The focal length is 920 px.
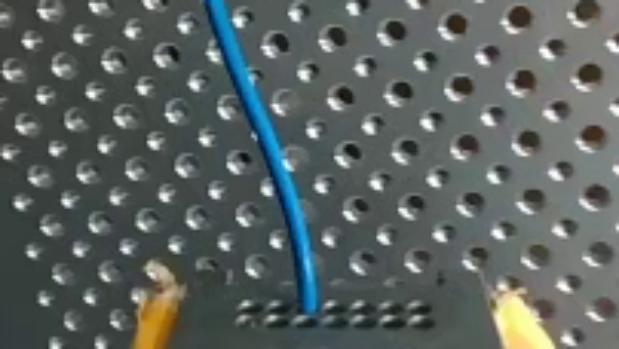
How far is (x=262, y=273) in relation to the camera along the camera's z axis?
34.0 cm

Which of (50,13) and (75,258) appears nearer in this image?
(50,13)

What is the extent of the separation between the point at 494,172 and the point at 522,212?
0.64 inches

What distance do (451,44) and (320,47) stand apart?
1.72 inches

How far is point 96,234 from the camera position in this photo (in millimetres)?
351

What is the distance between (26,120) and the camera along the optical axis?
13.66 inches

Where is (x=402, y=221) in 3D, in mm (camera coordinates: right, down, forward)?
(33, 17, 320)

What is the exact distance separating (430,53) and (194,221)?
0.107m

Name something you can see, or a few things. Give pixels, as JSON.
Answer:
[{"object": "blue cable", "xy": [237, 71]}]

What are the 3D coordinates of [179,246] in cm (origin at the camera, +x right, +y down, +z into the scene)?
(-4.9, 2.7, 34.7)

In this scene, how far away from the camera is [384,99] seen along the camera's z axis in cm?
30.9

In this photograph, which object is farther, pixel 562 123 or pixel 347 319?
pixel 562 123

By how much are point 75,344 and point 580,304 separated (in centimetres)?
19.6

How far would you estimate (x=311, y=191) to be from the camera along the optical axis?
32.5cm

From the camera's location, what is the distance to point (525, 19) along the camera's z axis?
29.5cm

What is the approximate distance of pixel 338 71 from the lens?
310mm

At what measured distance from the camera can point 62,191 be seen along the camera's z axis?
349 mm

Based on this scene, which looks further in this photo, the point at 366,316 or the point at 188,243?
the point at 188,243
